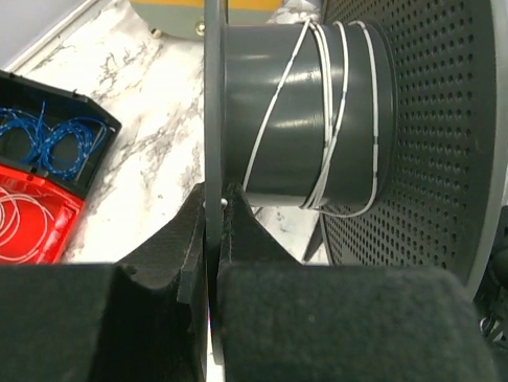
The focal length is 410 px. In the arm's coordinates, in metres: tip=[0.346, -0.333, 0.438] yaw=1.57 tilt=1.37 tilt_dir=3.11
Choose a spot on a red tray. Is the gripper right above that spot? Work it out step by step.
Red tray: at (59, 246)
Where the gripper would land: (190, 312)
Gap right in the image ≈ -0.164 m
Gap up in the image ≈ 0.069 m
Image right, in the arm's axes = (cos(yaw), sin(yaw)) = (cos(1.57), sin(1.57)) = (0.001, 1.000)
Image up, in the arm's axes = (-sin(yaw), cos(yaw)) = (-1.000, 0.001)
Move = gap right × image right + gap up × image up = -0.164 × (0.001, 1.000) + 0.069 × (-1.000, 0.001) = (-0.069, -0.164) m
Goal = tip + move = (0.346, -0.333) + (-0.069, -0.164) = (0.277, -0.497) m
Length of the move = √((-0.069)² + (-0.164)²) = 0.178 m
Lined up (within 0.02 m)? 0.178 ≥ 0.02, so no
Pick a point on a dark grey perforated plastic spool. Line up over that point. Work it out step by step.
Dark grey perforated plastic spool: at (424, 73)
Where the gripper would land: (190, 312)
Gap right in the image ≈ 0.062 m
Gap up in the image ≈ 0.027 m
Image right, in the arm's axes = (cos(yaw), sin(yaw)) = (cos(1.57), sin(1.57)) = (0.001, 1.000)
Image up, in the arm's axes = (-sin(yaw), cos(yaw)) = (-1.000, 0.001)
Move = gap right × image right + gap up × image up = 0.062 × (0.001, 1.000) + 0.027 × (-1.000, 0.001) = (-0.027, 0.062) m
Goal = tip + move = (0.346, -0.333) + (-0.027, 0.062) = (0.319, -0.271) m
Length of the move = √((-0.027)² + 0.062²) = 0.068 m
Lined up already (within 0.02 m)? 0.068 ≥ 0.02, so no
